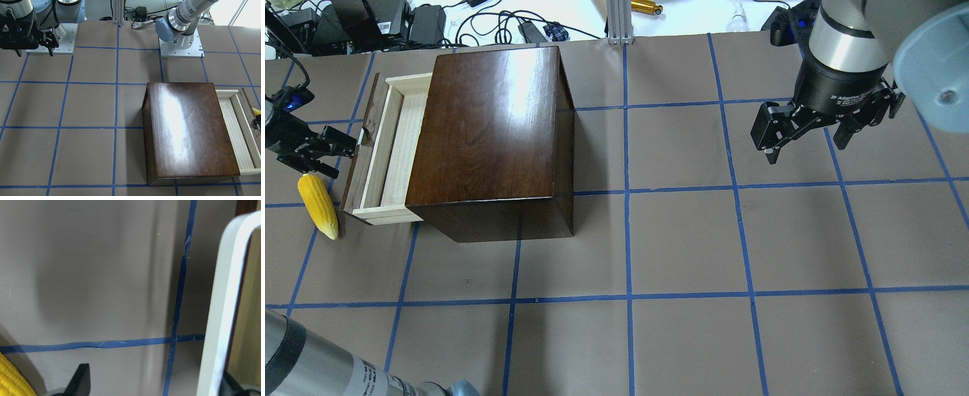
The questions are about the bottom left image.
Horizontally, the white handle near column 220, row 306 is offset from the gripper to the right.
